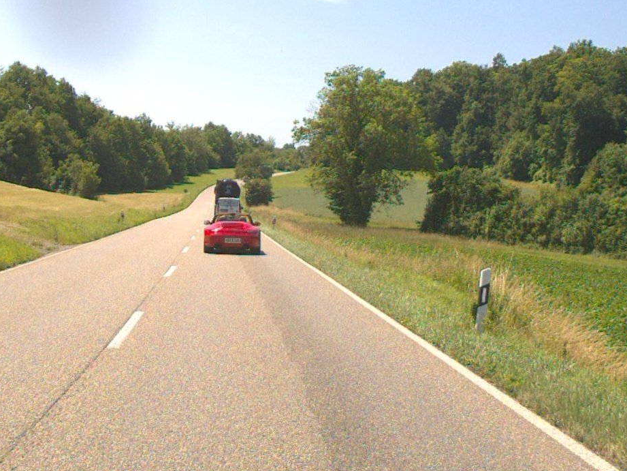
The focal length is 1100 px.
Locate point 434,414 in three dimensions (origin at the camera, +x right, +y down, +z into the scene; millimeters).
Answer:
(913, 1287, 8412)

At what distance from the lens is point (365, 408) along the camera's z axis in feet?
28.1

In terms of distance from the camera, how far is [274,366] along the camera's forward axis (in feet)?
35.2

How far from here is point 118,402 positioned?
27.9 feet

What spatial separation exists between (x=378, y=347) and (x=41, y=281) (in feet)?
36.4

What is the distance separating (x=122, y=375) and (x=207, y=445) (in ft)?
10.2

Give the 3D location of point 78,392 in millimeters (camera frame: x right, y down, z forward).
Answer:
(-1951, 1245, 9108)

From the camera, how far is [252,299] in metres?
18.2

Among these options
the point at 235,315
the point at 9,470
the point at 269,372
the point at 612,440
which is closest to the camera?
the point at 9,470

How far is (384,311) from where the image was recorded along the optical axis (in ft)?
54.7

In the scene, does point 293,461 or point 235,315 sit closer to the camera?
point 293,461

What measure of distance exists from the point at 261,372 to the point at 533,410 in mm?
2753

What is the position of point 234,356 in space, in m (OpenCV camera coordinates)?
(-0.82, 1.20, 11.46)

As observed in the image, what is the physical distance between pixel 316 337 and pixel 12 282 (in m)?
9.74

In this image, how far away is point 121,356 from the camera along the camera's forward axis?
11286mm

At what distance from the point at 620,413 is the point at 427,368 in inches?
118

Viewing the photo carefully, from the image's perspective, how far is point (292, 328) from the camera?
45.5 feet

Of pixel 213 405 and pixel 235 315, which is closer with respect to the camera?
pixel 213 405

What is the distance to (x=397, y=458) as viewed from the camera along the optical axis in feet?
22.6

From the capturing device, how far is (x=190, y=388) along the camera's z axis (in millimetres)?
9315

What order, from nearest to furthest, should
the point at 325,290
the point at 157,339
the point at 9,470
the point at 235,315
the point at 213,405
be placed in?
the point at 9,470 → the point at 213,405 → the point at 157,339 → the point at 235,315 → the point at 325,290

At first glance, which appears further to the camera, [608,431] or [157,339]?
[157,339]

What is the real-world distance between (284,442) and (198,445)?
57cm
